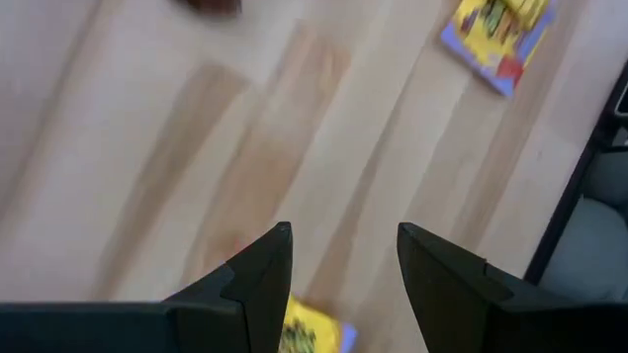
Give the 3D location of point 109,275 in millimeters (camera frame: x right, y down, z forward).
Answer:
(-126, 61, 196)

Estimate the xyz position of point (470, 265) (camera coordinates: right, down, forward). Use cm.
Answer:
(3.6, 2.1, 7.3)

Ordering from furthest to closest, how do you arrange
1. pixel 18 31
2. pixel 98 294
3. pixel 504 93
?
pixel 504 93, pixel 98 294, pixel 18 31

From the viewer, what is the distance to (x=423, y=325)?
0.09 metres

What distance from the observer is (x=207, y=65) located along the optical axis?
194 mm

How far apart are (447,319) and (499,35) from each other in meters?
0.24

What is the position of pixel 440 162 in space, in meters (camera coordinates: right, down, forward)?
(0.098, -0.011, 0.246)

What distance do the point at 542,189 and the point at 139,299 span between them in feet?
1.07

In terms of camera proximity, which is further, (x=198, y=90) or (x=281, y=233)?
(x=198, y=90)

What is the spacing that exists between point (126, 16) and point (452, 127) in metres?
0.23

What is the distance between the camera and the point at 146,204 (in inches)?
7.71

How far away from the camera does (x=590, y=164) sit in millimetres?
287

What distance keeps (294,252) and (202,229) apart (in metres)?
0.06

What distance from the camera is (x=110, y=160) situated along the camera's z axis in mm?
187

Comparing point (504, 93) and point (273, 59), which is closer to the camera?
point (273, 59)

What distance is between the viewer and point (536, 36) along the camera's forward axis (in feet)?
0.82

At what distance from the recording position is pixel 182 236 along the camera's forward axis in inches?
8.03

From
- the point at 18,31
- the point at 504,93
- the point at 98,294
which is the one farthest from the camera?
the point at 504,93

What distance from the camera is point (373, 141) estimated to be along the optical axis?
0.23 m

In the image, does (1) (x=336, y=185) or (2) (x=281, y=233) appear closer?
(2) (x=281, y=233)

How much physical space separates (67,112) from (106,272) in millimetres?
97

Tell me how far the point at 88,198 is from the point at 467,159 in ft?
0.86

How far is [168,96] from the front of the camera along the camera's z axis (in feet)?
0.63
